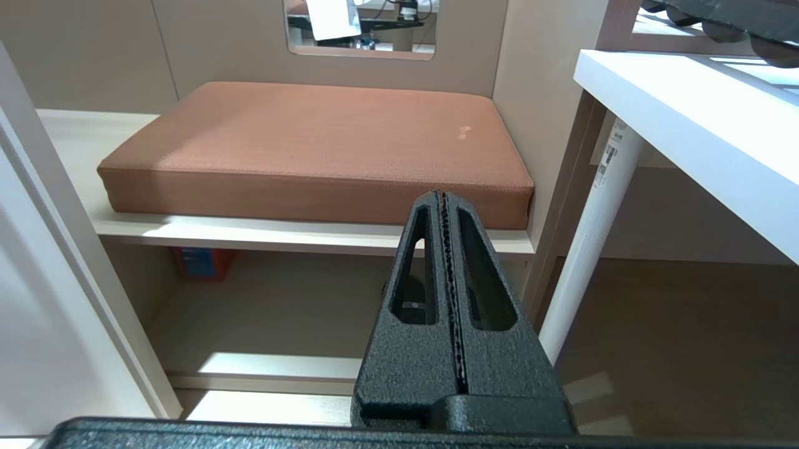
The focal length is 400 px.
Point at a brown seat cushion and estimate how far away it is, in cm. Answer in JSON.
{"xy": [292, 151], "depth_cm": 64.4}
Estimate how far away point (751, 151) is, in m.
0.230
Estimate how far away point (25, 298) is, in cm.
54.3
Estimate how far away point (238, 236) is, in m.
0.608
